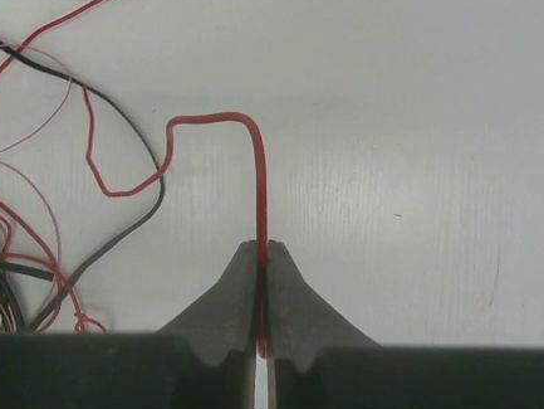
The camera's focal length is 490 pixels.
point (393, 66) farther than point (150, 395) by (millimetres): 362
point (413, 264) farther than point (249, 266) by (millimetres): 284
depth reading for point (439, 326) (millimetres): 408
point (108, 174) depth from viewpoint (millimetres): 395
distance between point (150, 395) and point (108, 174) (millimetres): 386
